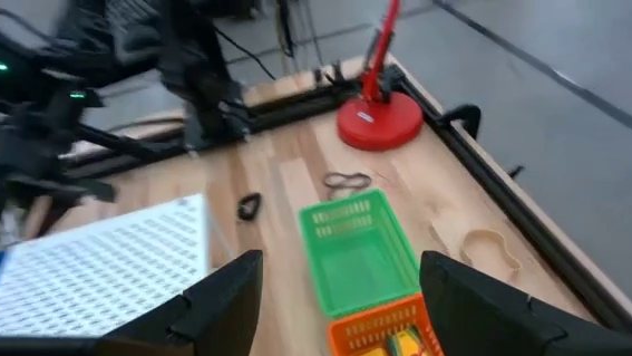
which way to nudge the arm for the orange tray at (360, 330), left or right
Right
What's the lateral misalignment of the green tray at (360, 255) relative to the jaws? A rough figure will do.
57 millimetres right
What forward distance along the gripper's pointing direction separates the fingertips from the orange tray at (360, 330)? A rough figure will do.
208 millimetres
How far forward until the jaws are level with the green tray at (360, 255)? A rough figure will do.
324 millimetres
